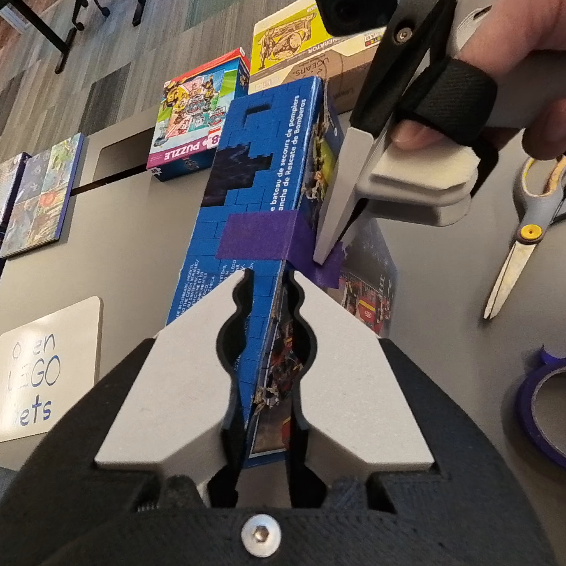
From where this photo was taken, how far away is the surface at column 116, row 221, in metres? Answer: 0.670
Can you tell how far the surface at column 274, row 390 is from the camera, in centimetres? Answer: 14.5
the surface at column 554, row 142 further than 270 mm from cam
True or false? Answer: False.
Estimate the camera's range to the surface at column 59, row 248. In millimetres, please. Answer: 725
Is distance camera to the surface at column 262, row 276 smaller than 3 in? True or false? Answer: False.
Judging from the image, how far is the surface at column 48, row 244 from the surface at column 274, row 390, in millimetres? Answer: 818
